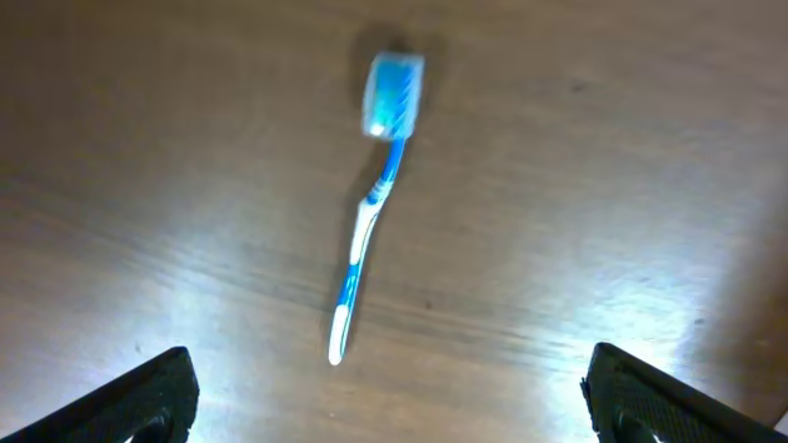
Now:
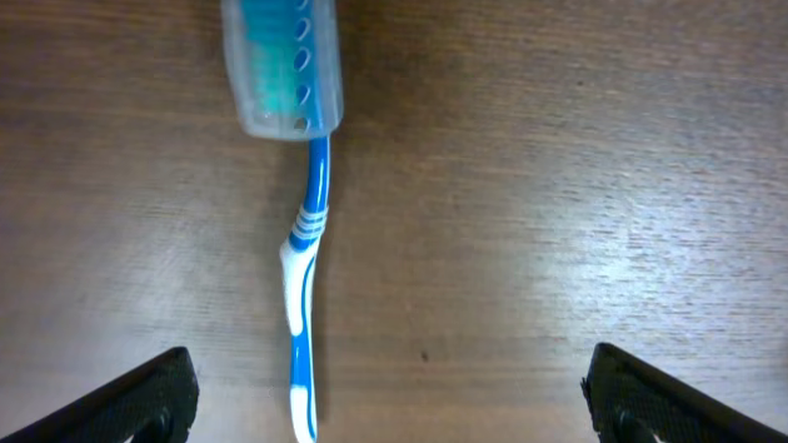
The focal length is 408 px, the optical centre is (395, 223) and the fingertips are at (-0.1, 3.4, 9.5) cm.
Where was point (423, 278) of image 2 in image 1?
[442, 244]
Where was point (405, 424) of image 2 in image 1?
[405, 363]
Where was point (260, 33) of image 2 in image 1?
[386, 83]
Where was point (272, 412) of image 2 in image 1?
[313, 332]
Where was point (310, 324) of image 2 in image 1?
[363, 260]
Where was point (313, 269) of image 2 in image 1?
[374, 221]
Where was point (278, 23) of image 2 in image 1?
[395, 79]
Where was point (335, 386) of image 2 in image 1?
[364, 317]
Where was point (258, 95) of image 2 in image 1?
[374, 113]
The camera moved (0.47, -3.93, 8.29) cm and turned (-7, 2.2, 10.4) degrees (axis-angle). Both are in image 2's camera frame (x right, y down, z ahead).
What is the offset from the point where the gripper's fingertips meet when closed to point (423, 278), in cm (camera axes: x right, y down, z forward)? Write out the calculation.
Match in image 1: (442, 244)
Lens distortion: small
With the camera's turn undone = (442, 244) rotated by (7, -2.2, -10.4) degrees = (425, 187)
Disparity in y = 187 − 278 = -91 px
Pixels from centre = 187 − 223 = -36 px
Depth = (focal length × move down − pixels from centre × move ahead) / disparity = (408 × (-3.93) − (-36) × 8.29) / (-91) = (-1603.44 − (-298.44)) / (-91) = -1305 / (-91) = 14.3 cm
Right of the camera = (x − centre x) × depth / focal length = (423 − 395) × 14.3 / 408 = 1.0 cm
Down from the camera = (y − centre y) × depth / focal length = (278 − 223) × 14.3 / 408 = 1.9 cm
Offset = (right, down, depth) − fingertips = (1.0, 1.9, 14.3) − (-0.1, 3.4, 9.5) = (1.1, -1.5, 4.8) cm
If I closed now, would that point be between the fingertips? no
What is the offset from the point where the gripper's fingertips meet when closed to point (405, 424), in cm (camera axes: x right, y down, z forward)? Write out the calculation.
Match in image 1: (405, 363)
Lens distortion: small
With the camera's turn undone = (405, 363) rotated by (7, -2.2, -10.4) degrees = (409, 307)
Disparity in y = 307 − 424 = -117 px
Pixels from centre = 307 − 223 = 84 px
Depth = (focal length × move down − pixels from centre × move ahead) / disparity = (408 × (-3.93) − 84 × 8.29) / (-117) = (-1603.44 − 696.36) / (-117) = -2299.8 / (-117) = 19.7 cm
Right of the camera = (x − centre x) × depth / focal length = (405 − 395) × 19.7 / 408 = 0.5 cm
Down from the camera = (y − centre y) × depth / focal length = (424 − 223) × 19.7 / 408 = 9.7 cm
Offset = (right, down, depth) − fingertips = (0.5, 9.7, 19.7) − (-0.1, 3.4, 9.5) = (0.6, 6.3, 10.2) cm
If I closed now, would that point be between the fingertips? no
